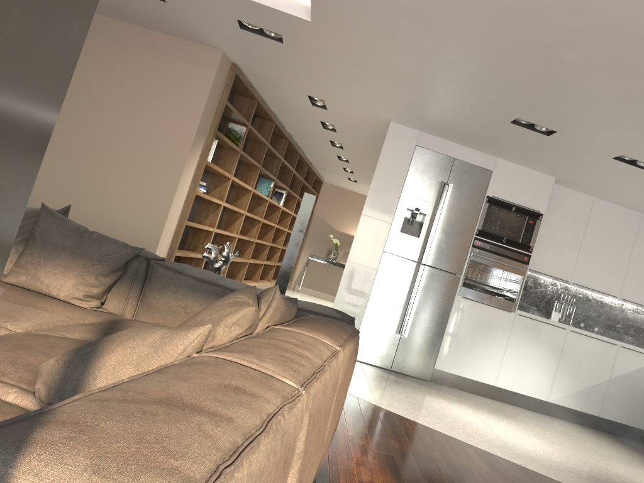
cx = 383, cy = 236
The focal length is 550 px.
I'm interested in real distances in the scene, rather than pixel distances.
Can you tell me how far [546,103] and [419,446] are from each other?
257cm

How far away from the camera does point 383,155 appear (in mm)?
5813

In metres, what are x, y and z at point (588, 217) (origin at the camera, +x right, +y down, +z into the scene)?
(2.35, -0.21, 6.34)

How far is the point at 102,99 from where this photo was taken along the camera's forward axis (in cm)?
521

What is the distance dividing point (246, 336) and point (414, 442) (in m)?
2.15

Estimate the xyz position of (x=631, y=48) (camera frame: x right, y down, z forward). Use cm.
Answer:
(134, -101, 297)

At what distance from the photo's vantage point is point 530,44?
3272 mm

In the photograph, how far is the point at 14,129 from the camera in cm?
26

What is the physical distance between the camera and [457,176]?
5901 mm

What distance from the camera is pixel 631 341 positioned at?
6715 mm

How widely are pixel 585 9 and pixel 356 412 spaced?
2786mm

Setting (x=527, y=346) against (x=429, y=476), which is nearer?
(x=429, y=476)

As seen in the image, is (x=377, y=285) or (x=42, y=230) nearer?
(x=42, y=230)

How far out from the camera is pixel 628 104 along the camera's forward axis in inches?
145

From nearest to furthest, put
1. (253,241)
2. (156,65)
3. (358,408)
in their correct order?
(358,408)
(156,65)
(253,241)

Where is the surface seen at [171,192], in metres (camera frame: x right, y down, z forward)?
(-1.96, -0.41, 5.12)

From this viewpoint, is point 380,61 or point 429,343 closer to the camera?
point 380,61

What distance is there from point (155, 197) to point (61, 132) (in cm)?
110

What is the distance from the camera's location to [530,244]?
5.99 metres

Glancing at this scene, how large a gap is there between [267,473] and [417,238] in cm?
497

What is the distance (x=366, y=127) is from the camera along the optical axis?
6.40 meters

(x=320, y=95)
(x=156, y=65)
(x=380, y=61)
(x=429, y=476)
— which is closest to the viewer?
(x=429, y=476)

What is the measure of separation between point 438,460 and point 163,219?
334 cm
